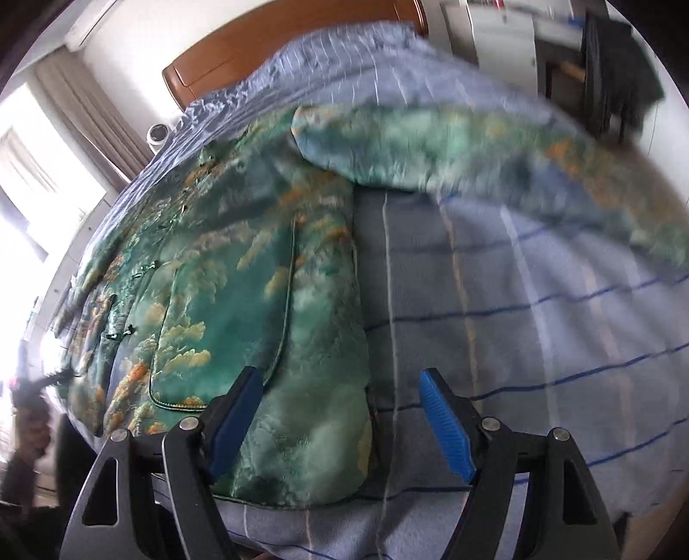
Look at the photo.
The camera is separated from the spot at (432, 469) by 4.1 inches.
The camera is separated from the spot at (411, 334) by 5.8 inches.
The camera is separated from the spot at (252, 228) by 8.0 inches.
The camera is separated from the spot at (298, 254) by 6.4 inches.
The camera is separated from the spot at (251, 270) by 6.7 inches.
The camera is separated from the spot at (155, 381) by 6.2 inches.
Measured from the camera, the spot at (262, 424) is 4.3 inches away.
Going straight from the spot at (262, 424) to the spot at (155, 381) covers 4.5 inches.
